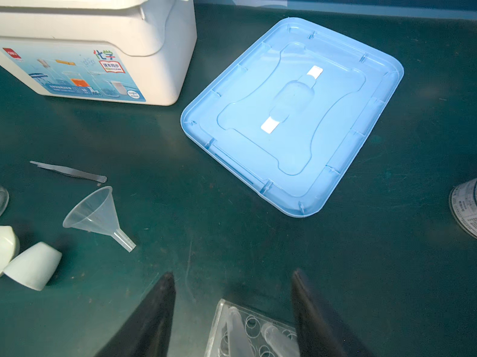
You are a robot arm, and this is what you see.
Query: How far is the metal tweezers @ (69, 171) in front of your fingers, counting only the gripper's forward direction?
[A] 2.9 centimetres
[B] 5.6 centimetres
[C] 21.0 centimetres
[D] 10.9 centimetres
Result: C
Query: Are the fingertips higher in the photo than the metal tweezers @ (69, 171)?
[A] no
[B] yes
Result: A
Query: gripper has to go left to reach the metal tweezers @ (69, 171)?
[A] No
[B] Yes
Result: B
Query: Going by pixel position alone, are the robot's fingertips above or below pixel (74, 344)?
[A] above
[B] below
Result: A
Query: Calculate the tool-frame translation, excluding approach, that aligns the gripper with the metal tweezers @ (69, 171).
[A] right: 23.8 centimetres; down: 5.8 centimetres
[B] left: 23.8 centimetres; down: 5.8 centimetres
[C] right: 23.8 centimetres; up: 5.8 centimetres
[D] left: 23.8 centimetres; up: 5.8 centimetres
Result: B
